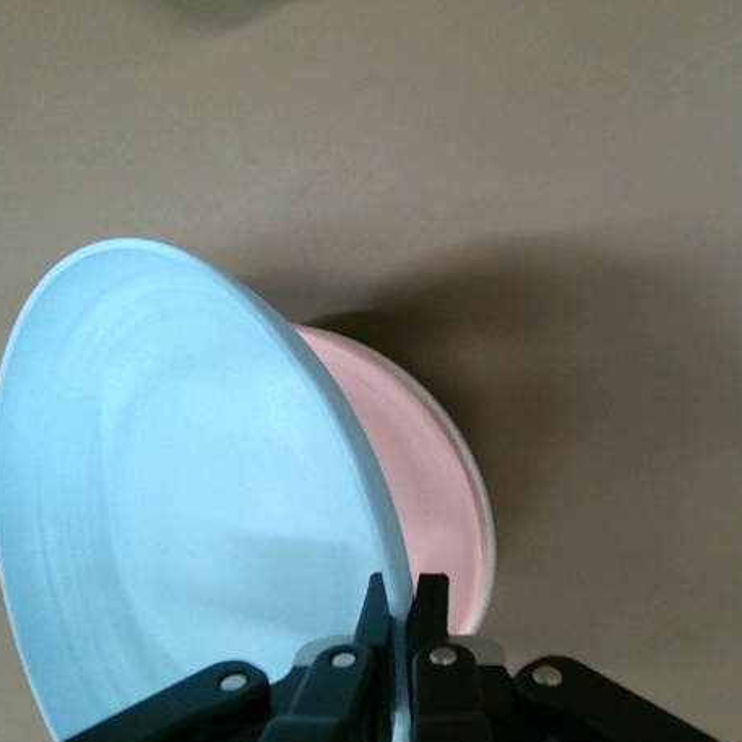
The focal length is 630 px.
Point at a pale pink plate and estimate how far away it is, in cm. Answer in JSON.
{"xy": [422, 474], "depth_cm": 26.8}
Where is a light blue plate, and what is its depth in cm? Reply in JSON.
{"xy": [171, 492], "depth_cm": 18.7}
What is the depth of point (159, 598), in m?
0.199
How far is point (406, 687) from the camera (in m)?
0.132
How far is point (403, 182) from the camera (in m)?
0.282
